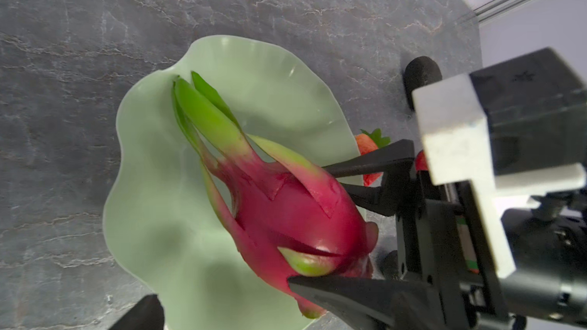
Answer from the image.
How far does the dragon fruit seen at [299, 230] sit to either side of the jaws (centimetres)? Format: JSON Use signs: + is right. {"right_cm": 1.6}
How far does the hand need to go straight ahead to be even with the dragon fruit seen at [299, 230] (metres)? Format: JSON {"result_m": 0.047}
